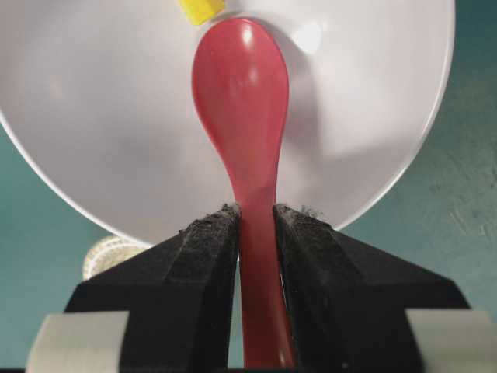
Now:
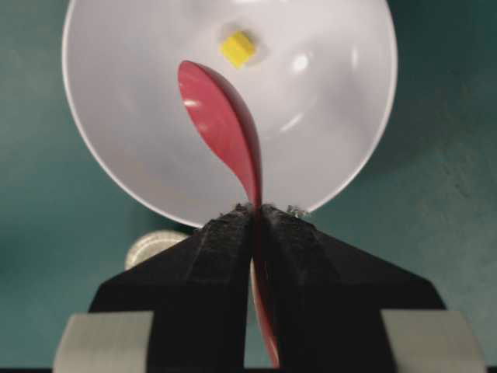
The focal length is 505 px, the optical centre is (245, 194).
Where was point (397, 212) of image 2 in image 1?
[426, 223]
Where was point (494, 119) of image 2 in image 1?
out of view
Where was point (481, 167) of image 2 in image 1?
out of view
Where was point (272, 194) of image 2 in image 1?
hidden
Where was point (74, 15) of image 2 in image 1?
out of view
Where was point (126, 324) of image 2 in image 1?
on the gripper
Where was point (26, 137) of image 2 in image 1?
out of view
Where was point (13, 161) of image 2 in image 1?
out of view
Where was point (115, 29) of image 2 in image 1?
out of view
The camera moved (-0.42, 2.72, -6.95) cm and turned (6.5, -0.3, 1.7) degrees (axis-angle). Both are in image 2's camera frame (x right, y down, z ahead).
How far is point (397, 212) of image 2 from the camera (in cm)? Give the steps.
In image 1: (426, 223)
Lens distortion: small
Without the rotation = (426, 223) rotated by (-6.5, 0.3, -1.7) degrees = (433, 276)
Shift in y = 276 - 212 = 64 px
Pixels from centre = 276 - 194 = 82 px
Depth = (focal length * move down - pixels from centre * move ahead) / shift = (505 * 2.72 - 82 * (-6.95)) / 64 = (1373.6 - (-569.9)) / 64 = 1943.5 / 64 = 30.4 cm
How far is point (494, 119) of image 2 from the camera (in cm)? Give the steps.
In image 1: out of view, so can't triangulate
Estimated depth ~ 27.8 cm
